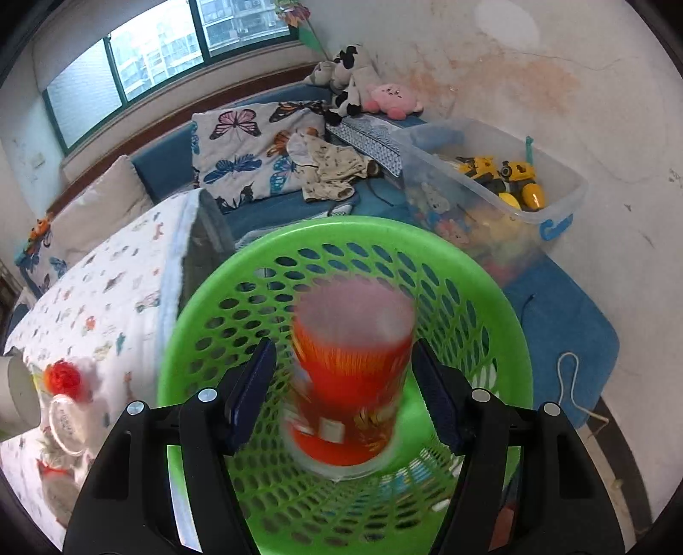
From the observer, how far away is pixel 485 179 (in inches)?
17.16

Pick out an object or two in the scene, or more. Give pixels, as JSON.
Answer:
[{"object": "clear toy bin", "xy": [491, 188]}, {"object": "blurred red plastic cup", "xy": [350, 384]}]

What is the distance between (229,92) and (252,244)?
1.367m

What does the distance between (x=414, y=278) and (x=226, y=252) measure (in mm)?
452

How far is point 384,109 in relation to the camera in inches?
32.72

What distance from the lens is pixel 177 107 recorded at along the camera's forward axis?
1.212 m

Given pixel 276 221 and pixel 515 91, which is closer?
pixel 515 91

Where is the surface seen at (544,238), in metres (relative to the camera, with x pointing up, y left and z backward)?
(0.069, -0.376, -0.384)

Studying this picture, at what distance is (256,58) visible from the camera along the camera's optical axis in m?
1.240

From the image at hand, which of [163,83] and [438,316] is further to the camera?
[163,83]

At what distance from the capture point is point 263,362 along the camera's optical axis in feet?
0.324

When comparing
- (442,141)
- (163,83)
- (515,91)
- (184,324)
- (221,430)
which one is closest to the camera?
(221,430)

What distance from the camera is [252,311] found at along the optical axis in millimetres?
253

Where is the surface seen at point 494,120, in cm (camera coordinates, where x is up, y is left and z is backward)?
(44.2, -43.1, -56.3)

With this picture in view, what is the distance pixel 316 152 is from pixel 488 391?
0.995m

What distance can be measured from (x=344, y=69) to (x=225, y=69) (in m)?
1.000

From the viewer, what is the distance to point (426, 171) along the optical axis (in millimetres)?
556

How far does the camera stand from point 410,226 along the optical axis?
20.0 centimetres
